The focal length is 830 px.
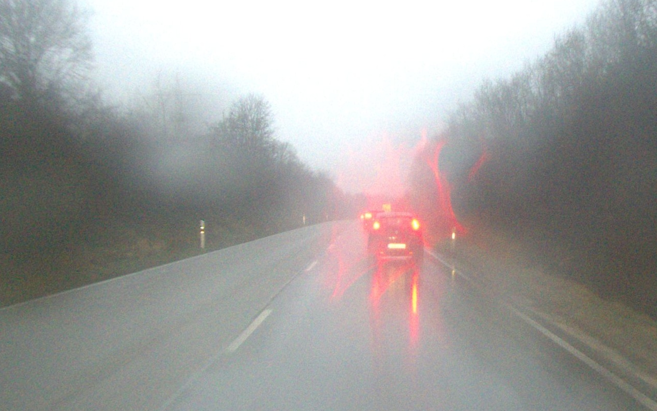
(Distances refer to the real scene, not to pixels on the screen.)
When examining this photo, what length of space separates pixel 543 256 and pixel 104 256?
17.2m

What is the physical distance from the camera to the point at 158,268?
852 inches

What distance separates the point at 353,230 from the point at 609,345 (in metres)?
47.2

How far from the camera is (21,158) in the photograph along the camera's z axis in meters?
25.1

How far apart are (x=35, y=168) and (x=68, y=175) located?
12.5 ft

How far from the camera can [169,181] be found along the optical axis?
42.4 meters

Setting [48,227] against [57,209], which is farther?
[57,209]

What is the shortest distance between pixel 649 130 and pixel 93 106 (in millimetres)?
20891

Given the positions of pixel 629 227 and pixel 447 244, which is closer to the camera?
pixel 629 227

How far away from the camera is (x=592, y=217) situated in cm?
2384

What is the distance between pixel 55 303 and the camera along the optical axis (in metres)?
14.5

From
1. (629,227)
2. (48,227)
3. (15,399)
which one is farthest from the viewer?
(48,227)

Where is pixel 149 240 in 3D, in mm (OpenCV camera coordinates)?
(-6853, 1287, 32478)

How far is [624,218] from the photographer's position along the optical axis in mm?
22924

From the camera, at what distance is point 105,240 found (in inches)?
1147

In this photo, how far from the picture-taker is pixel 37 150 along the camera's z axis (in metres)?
26.7

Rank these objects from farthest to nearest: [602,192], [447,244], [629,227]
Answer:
[447,244], [602,192], [629,227]

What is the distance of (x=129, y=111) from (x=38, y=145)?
42.1 ft

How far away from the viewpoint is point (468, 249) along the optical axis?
3050 centimetres

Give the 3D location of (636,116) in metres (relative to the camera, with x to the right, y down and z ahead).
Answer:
(8.10, -2.24, 21.38)

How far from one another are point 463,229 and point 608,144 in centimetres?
602

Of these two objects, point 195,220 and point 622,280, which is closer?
point 622,280

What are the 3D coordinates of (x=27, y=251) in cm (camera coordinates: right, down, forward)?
(-795, 116, 2268)
